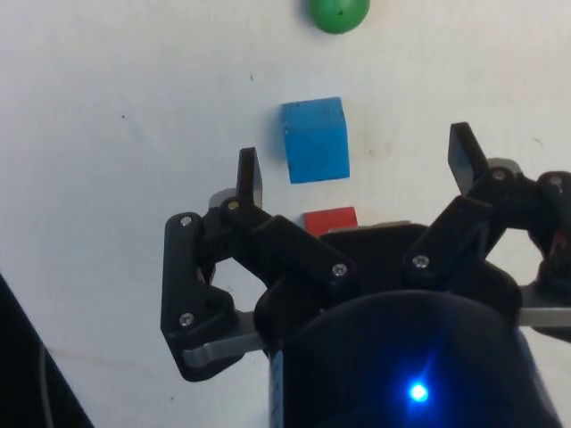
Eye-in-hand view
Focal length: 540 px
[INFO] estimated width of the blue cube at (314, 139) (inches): 1.9
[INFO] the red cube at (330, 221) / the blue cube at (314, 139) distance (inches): 4.5
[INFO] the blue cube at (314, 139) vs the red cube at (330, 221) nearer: blue cube
